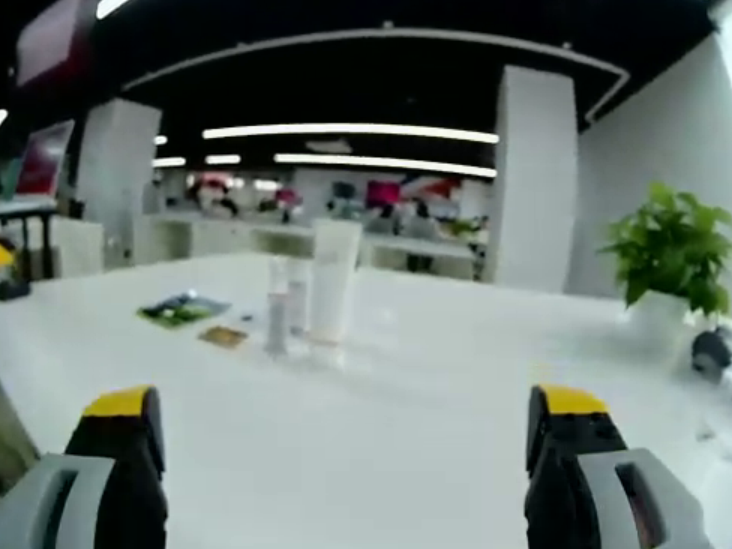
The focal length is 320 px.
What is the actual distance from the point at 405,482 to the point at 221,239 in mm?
3147

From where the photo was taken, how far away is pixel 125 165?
334.5 cm

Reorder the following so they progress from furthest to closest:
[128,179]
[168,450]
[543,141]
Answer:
[128,179] → [543,141] → [168,450]

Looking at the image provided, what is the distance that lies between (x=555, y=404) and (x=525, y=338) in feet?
1.831

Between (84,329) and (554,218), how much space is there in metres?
3.015

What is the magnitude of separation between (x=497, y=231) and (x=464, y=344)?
2.456 m

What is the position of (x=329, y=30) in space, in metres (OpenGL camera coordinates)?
(-0.316, 2.305, -2.365)

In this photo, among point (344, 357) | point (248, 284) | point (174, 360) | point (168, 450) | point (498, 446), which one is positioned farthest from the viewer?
point (248, 284)

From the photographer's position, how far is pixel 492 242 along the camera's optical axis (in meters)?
2.869

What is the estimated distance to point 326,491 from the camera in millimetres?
192

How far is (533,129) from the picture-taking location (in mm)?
2396

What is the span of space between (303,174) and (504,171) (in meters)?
3.326

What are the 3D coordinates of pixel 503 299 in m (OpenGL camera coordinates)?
(0.431, -0.081, -0.936)

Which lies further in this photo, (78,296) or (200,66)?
(200,66)

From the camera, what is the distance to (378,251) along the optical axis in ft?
8.853

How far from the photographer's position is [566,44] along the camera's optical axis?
175.6cm

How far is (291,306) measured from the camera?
0.495m

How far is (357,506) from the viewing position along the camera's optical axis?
0.181 meters

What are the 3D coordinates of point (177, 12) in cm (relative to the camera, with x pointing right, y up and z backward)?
(-181.9, 256.4, -191.0)

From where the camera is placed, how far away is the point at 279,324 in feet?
1.381

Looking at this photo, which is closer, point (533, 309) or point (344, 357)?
point (344, 357)

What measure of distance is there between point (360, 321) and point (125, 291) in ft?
1.709

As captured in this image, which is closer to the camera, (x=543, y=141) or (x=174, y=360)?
(x=174, y=360)
